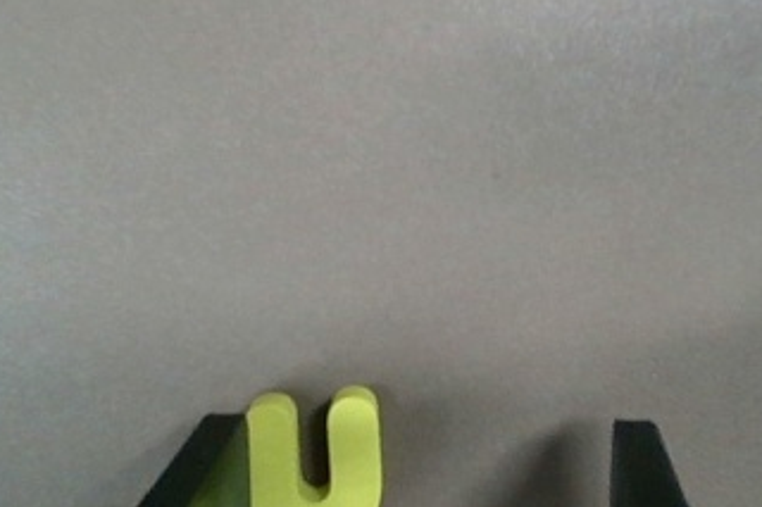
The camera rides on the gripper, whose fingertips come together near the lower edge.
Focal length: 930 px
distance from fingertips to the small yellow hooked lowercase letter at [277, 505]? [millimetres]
26 millimeters
